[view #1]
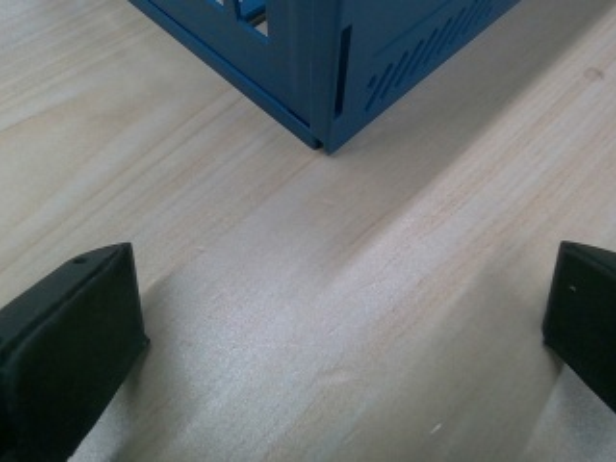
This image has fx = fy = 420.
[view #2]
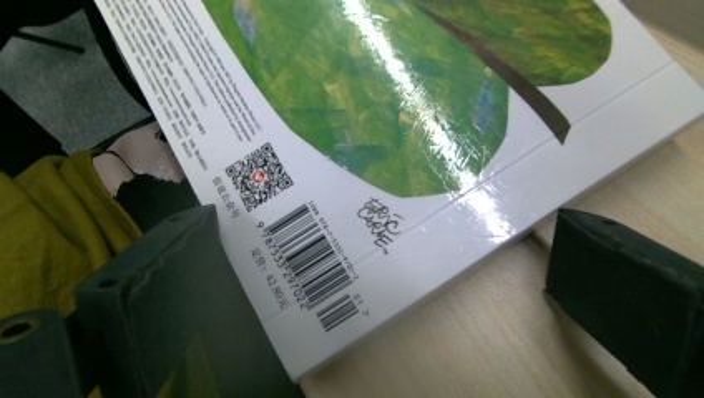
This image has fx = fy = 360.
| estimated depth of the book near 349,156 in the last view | 0.109 m. |
